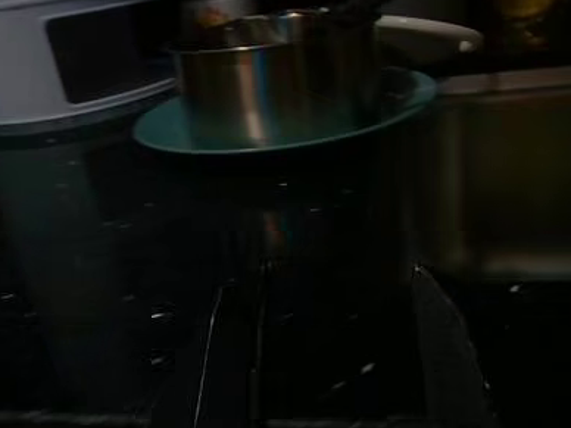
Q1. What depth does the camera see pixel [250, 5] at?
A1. about 618 mm

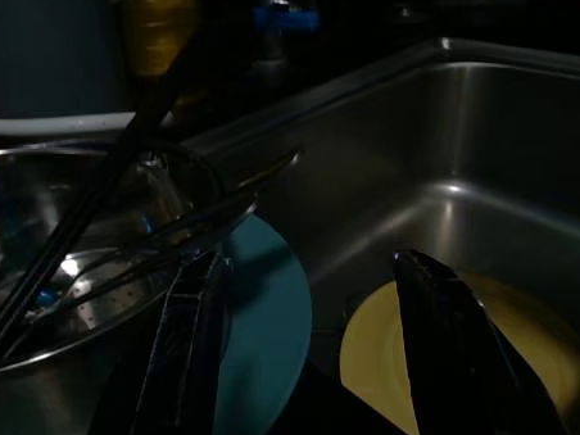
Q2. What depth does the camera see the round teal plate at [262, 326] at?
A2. about 213 mm

